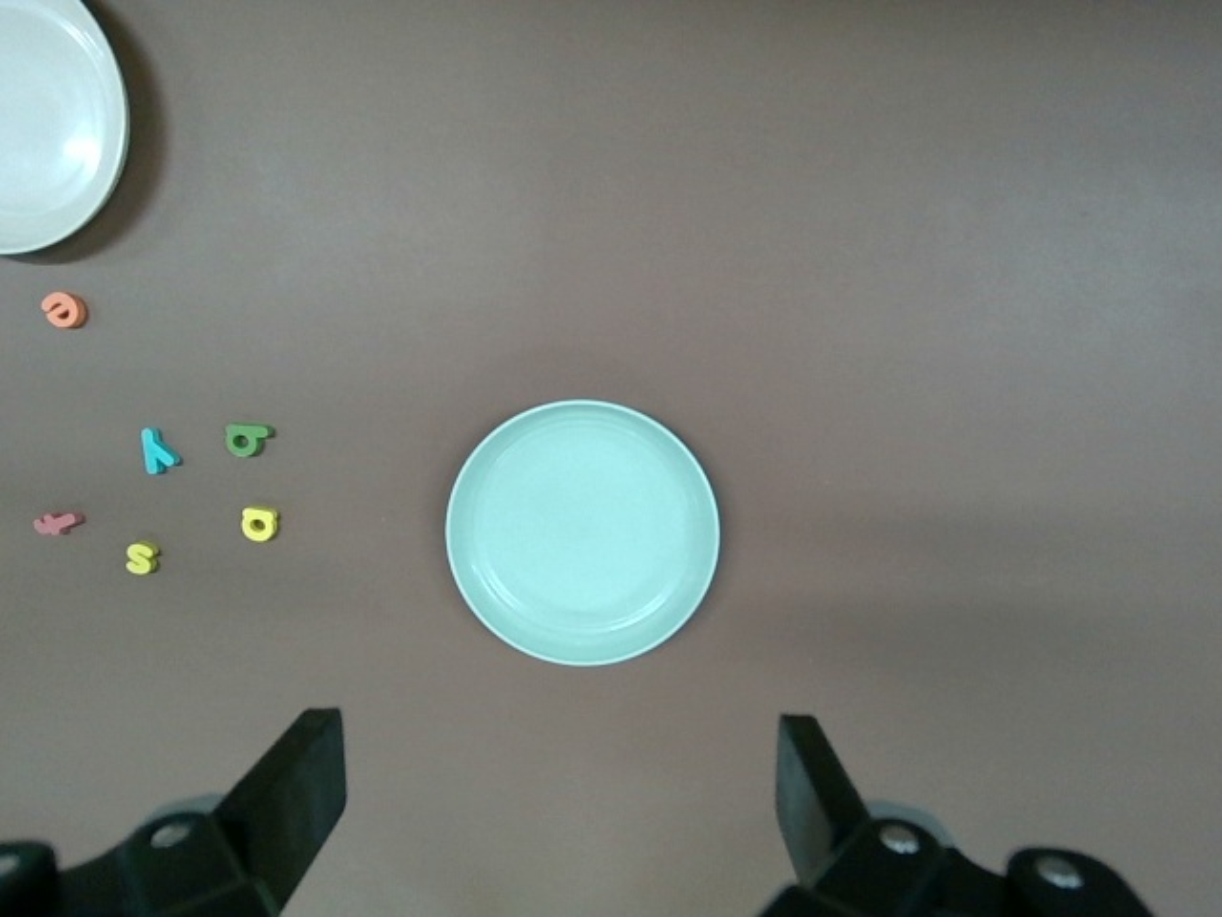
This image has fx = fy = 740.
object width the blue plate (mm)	197
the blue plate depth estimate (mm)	555
